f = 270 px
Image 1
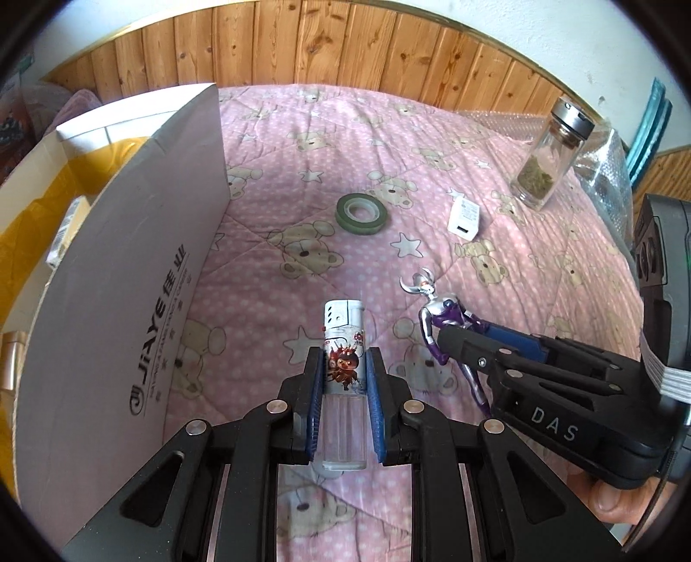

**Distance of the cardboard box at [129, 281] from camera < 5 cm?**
No.

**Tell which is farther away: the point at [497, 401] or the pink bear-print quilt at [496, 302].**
The pink bear-print quilt at [496, 302].

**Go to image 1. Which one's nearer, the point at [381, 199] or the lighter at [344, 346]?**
The lighter at [344, 346].

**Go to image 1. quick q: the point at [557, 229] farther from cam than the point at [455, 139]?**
No.

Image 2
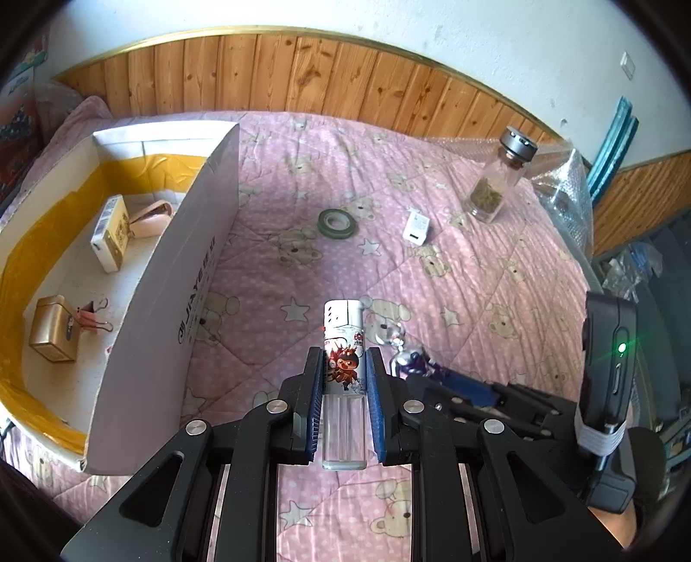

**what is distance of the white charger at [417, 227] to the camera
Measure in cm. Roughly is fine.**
About 34 cm.

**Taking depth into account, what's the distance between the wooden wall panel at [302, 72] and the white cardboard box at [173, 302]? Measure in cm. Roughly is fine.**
About 59 cm.

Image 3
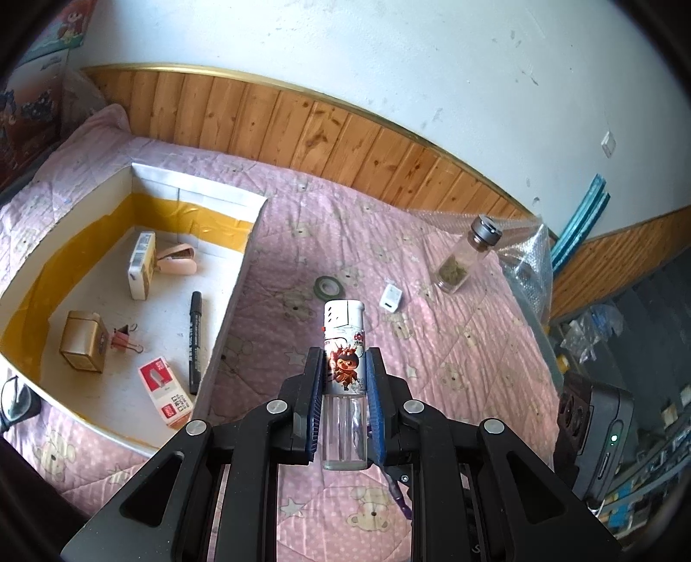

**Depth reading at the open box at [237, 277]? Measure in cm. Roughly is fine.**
About 22 cm.

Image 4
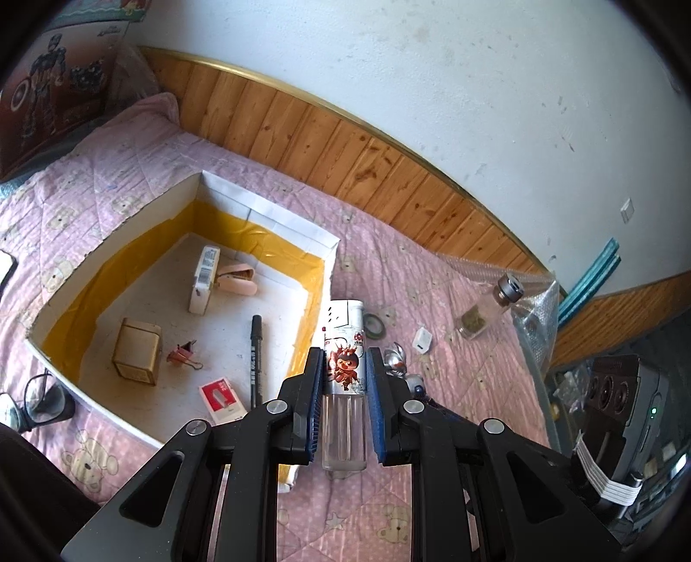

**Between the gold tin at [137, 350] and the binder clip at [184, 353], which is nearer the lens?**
The gold tin.

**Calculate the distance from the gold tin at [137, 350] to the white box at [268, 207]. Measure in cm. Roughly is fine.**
About 23 cm.

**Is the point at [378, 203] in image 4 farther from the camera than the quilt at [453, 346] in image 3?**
Yes.

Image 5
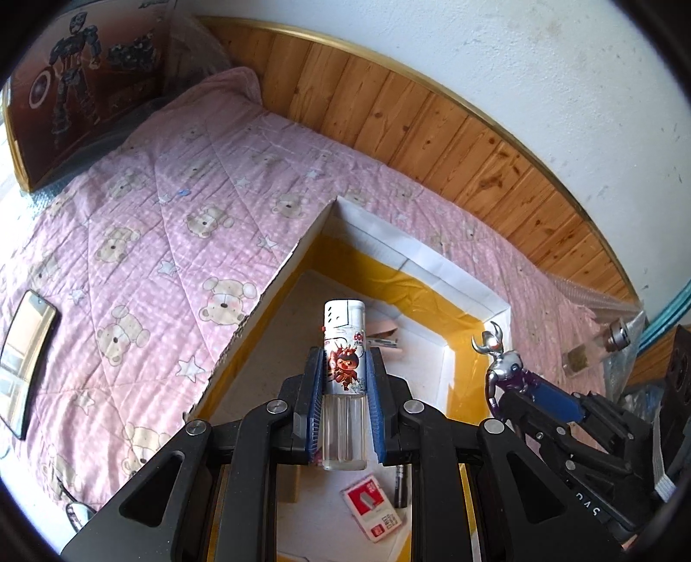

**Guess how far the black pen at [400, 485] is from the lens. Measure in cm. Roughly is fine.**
About 21 cm.

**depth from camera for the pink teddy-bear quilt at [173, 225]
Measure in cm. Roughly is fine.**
About 29 cm.

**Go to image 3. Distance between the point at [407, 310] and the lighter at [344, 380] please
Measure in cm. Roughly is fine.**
About 38 cm.

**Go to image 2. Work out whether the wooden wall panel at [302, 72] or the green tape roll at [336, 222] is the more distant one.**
The wooden wall panel.

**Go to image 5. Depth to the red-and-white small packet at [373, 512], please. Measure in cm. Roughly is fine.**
About 18 cm.

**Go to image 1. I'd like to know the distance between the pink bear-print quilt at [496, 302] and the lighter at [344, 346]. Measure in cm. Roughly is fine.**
About 17 cm.

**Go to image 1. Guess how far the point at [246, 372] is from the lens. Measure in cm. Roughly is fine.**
About 16 cm.

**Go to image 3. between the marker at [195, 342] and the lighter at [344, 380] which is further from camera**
The marker.

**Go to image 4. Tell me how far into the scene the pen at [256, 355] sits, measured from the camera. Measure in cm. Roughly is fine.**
About 30 cm.

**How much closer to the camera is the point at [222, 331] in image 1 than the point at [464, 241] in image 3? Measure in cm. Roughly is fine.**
35 cm.

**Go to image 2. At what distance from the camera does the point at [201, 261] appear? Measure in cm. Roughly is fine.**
About 20 cm.

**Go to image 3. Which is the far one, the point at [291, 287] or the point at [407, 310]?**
The point at [407, 310].

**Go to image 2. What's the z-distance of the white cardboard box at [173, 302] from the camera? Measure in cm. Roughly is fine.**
About 15 cm.

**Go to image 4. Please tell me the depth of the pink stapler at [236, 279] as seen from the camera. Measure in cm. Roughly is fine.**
About 34 cm.

